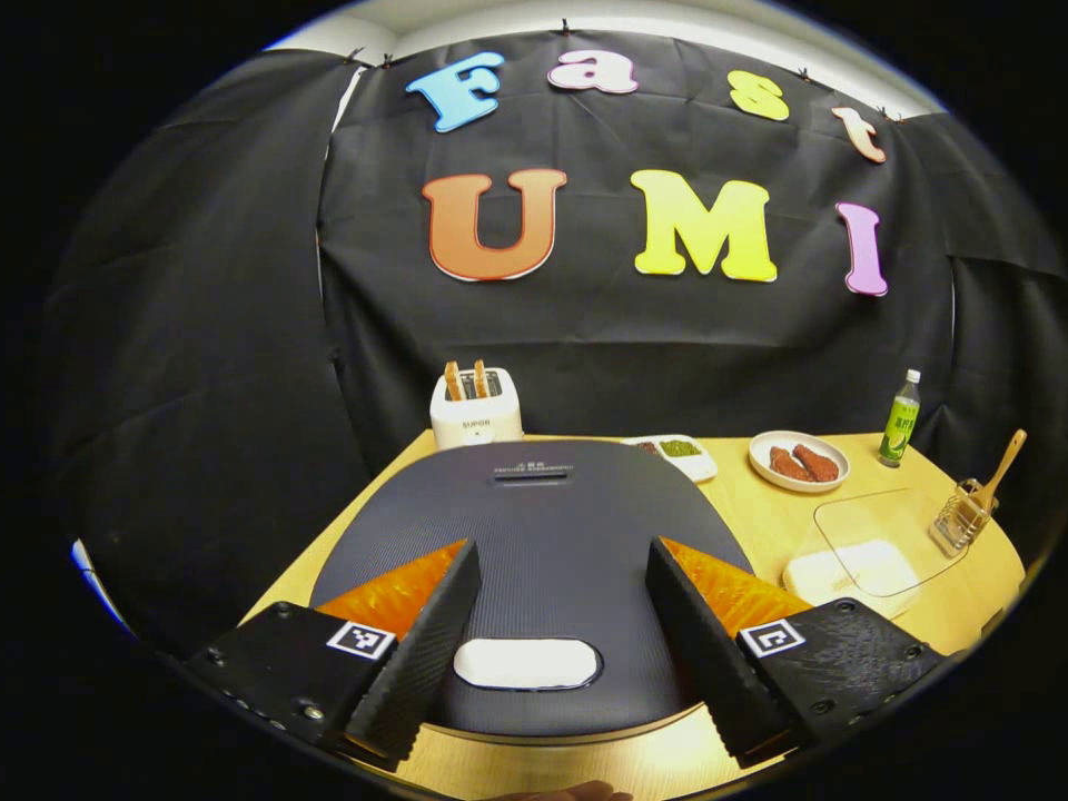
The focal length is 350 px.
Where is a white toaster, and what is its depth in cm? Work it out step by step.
Pixel: (475, 408)
Edge pixels: (429, 412), (518, 402)
Span in pixels = √((518 - 429)² + (412 - 402)²) = 90 px
True span ≈ 11.8 cm
Distance from the camera = focal length · true span / span in pixels = 350 · 11.8 / 90 = 45.9 cm
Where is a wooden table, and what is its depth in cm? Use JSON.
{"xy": [753, 522], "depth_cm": 41.5}
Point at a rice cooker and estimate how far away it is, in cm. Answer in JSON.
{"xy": [553, 512], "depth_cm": 18.7}
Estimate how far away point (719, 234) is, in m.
0.63
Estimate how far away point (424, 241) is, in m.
0.63
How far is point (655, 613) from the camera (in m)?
0.12
